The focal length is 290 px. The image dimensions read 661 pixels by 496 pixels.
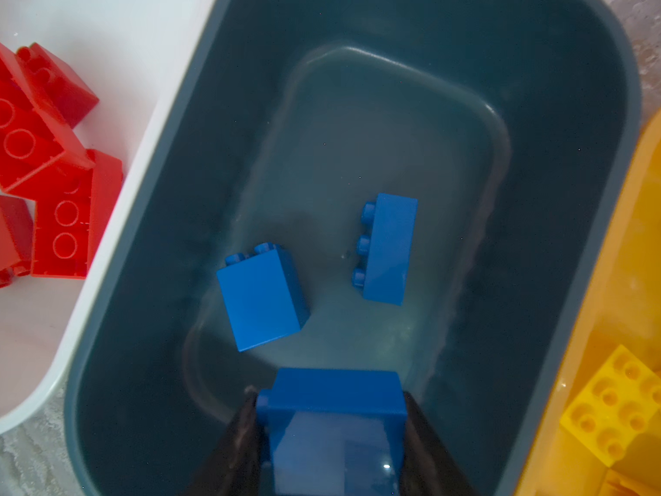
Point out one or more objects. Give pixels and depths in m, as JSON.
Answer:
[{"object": "blue lego", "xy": [336, 433], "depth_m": 0.080}, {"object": "dark teal container", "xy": [613, 124], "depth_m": 0.109}]

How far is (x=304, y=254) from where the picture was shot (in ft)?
0.561

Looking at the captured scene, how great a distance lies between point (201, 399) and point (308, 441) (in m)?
0.112

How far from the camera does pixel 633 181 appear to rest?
10.5 cm

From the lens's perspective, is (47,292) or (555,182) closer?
(555,182)

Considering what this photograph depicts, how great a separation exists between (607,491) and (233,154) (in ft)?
0.856

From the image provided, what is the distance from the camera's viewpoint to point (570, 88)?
12.4 cm

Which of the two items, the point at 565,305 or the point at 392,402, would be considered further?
the point at 565,305

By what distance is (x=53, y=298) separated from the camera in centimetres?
17.6

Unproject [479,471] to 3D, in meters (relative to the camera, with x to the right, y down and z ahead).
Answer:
(0.057, 0.080, 0.114)

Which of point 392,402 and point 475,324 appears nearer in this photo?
point 392,402

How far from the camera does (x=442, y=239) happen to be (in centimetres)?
16.8

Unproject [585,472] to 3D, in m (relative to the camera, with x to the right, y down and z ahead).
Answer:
(0.142, 0.117, 0.165)

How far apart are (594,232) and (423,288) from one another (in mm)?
80

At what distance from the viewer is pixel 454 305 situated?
0.539 feet

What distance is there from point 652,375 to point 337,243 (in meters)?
0.167

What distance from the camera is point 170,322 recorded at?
6.04 inches

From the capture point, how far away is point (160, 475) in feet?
0.409
